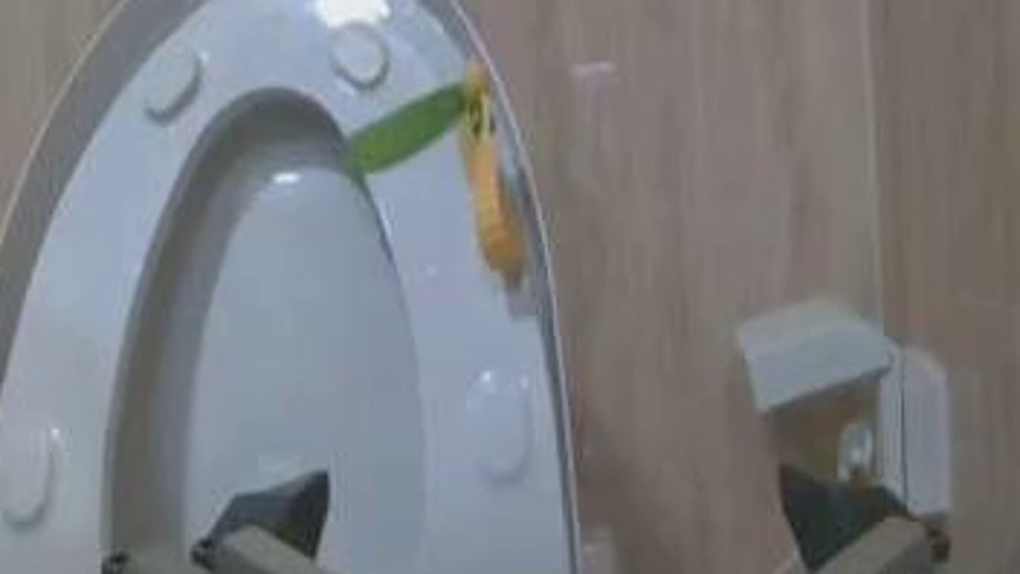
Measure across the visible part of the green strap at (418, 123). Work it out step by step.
Actual size ≈ 7.8 cm
Endpoints: (355, 161), (465, 96)
Size in pixels = √((465 - 355)² + (161 - 96)²) = 128 px
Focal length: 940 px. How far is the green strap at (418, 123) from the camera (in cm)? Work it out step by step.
Depth = focal length × actual size / size in pixels = 940 × 7.8 / 128 = 57.3 cm
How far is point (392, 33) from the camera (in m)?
0.63
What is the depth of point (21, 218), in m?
0.64
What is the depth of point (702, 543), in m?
0.90
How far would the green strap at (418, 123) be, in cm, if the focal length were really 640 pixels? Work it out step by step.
Depth = focal length × actual size / size in pixels = 640 × 7.8 / 128 = 39.0 cm
